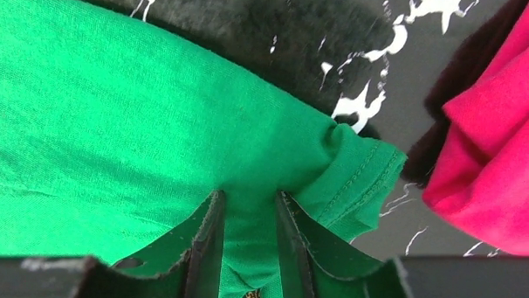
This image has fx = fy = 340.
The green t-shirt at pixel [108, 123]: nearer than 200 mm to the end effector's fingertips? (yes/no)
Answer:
yes
